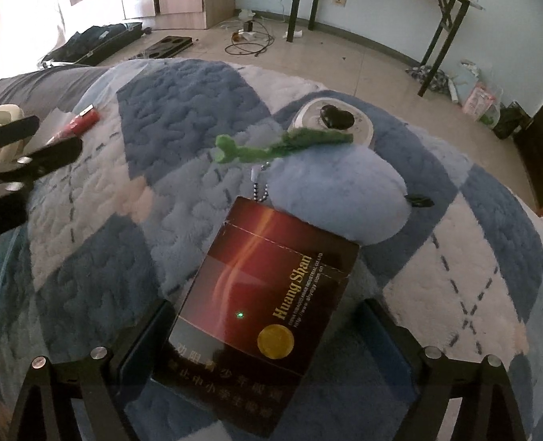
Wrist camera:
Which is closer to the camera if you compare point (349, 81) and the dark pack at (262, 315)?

the dark pack at (262, 315)

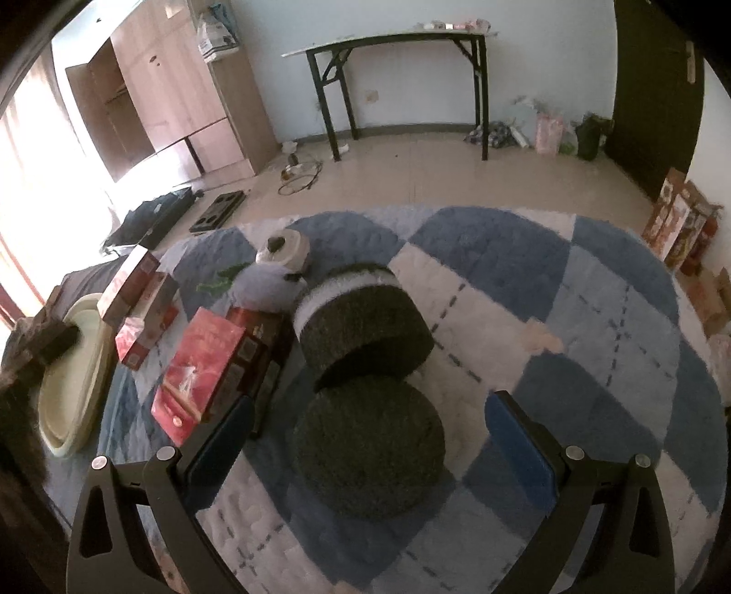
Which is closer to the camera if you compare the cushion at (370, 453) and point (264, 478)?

the cushion at (370, 453)

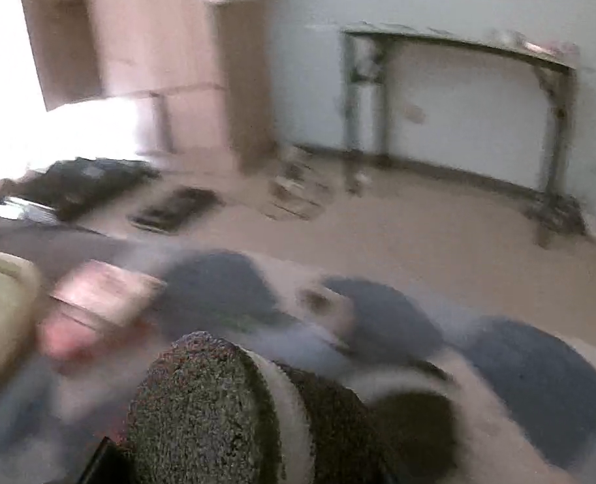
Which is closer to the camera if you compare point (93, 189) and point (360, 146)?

point (93, 189)

